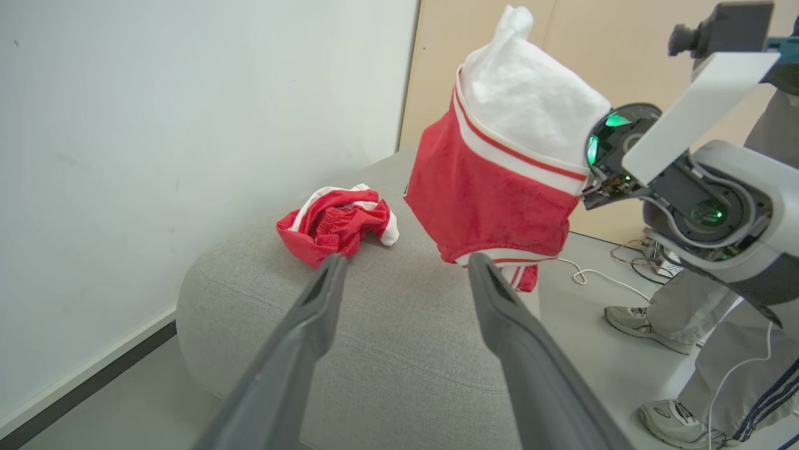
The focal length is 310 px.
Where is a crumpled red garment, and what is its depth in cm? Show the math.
Position in the image: (337, 225)
Endpoints: (282, 240), (389, 206)
Size in the image = sqrt((389 - 282)^2 + (240 - 206)^2) = 112 px
Actual size: about 17.3 cm
Distance from the camera = focal length * actual size / size in the image = 310 * 17.3 / 112 = 47.9 cm
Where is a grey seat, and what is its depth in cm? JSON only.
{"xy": [386, 350], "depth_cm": 37.9}
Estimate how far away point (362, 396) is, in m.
0.38
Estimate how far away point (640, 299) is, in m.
1.17
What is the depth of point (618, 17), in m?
1.12
